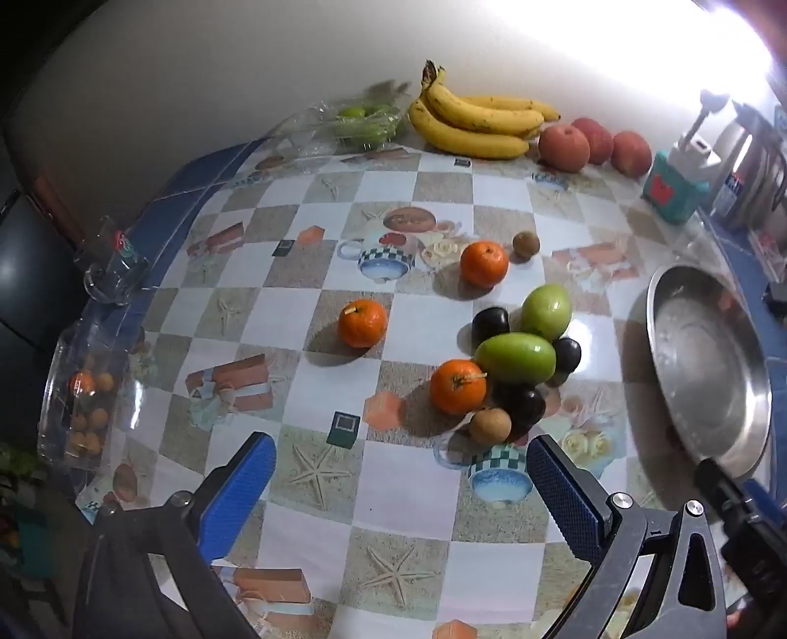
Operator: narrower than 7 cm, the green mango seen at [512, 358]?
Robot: yes
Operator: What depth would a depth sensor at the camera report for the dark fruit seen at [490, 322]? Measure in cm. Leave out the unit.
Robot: 21.0
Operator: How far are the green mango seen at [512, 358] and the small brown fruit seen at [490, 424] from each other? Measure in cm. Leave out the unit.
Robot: 4.5
